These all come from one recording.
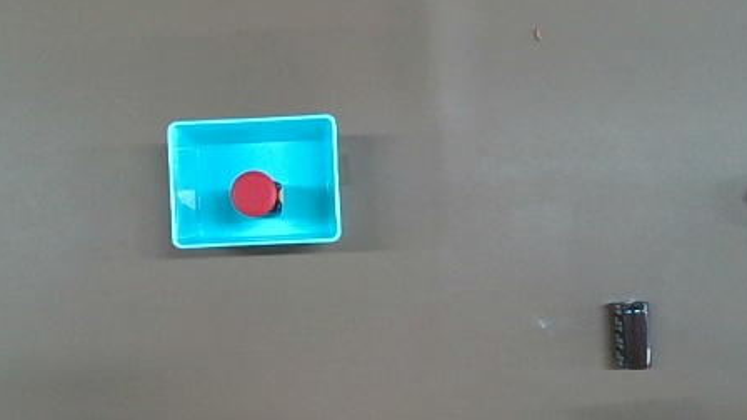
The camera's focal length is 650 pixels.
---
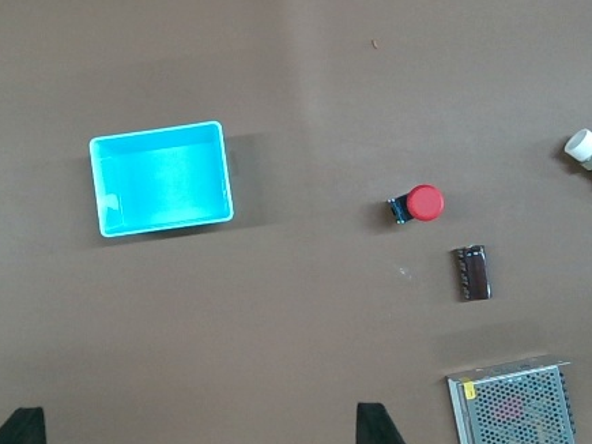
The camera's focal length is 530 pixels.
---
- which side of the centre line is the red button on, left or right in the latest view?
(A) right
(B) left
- A
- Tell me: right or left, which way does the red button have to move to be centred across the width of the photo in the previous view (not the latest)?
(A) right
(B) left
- A
